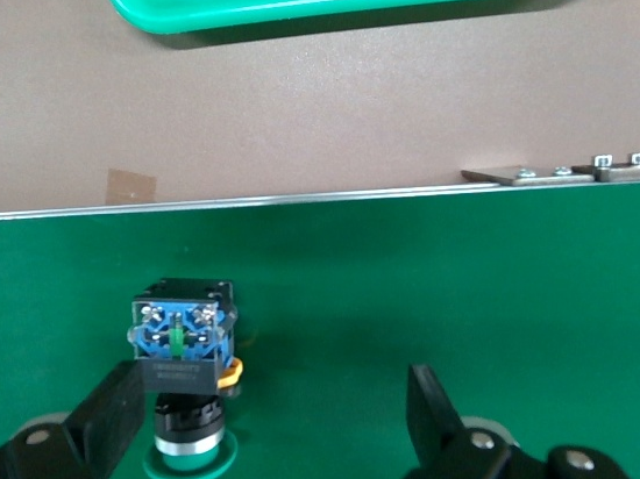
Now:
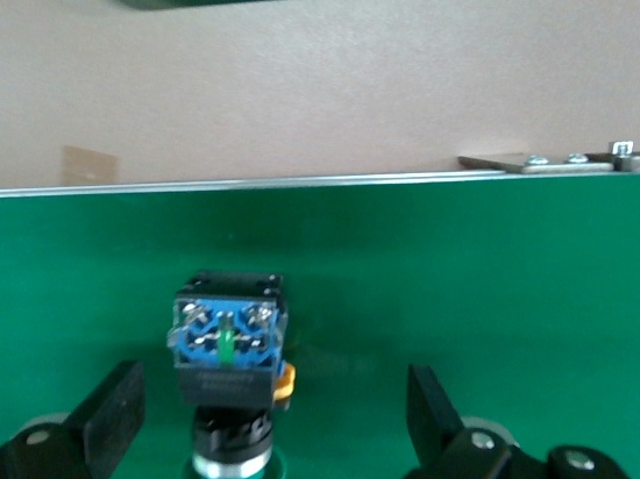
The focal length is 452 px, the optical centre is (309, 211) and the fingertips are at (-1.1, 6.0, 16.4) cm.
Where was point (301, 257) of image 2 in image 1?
[300, 265]
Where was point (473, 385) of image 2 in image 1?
[463, 381]
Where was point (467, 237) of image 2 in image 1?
[462, 244]
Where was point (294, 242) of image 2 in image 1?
[296, 252]
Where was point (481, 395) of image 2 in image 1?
[471, 390]
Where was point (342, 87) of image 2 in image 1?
[354, 111]
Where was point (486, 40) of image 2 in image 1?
[483, 65]
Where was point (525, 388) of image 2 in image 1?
[518, 384]
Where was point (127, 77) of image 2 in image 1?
[164, 107]
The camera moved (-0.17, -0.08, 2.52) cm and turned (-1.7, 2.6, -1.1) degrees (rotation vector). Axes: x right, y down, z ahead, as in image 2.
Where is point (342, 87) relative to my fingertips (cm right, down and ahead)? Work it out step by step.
In image 1: (354, 111)
Lens distortion: small
Without the rotation = (354, 111) rotated by (1.7, -2.6, 1.1) degrees = (336, 98)
Parallax in y = 98 - 87 = 11 px
Pixels from centre = 98 - 211 = -113 px
Depth = (focal length * move down - pixels from centre * move ahead) / parallax = (452 * (-0.08) - (-113) * 2.52) / 11 = (-36.16 - (-284.76)) / 11 = 248.6 / 11 = 22.6 cm
Right of the camera = (x - centre x) * depth / focal length = (342 - 309) * 22.6 / 452 = 1.7 cm
Down from the camera = (y - centre y) * depth / focal length = (87 - 211) * 22.6 / 452 = -6.2 cm
From the fingertips = (right, down, depth) - fingertips = (1.7, -6.2, 22.6) - (-1.1, 6.0, 16.4) = (2.8, -12.2, 6.2) cm
Between the fingers? no
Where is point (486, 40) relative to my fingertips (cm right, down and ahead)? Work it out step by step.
In image 1: (483, 65)
Lens distortion: small
Without the rotation = (483, 65) rotated by (1.7, -2.6, 1.1) degrees = (464, 56)
Parallax in x = 464 - 486 = -22 px
Pixels from centre = 464 - 309 = 155 px
Depth = (focal length * move right - pixels from centre * move ahead) / parallax = (452 * (-0.17) - 155 * 2.52) / (-22) = (-76.84 - 390.6) / (-22) = -467.44 / (-22) = 21.2 cm
Right of the camera: about 8.5 cm
Down from the camera: about -8.2 cm
From the fingertips = (right, down, depth) - fingertips = (8.5, -8.2, 21.2) - (-1.1, 6.0, 16.4) = (9.6, -14.2, 4.8) cm
Between the fingers? no
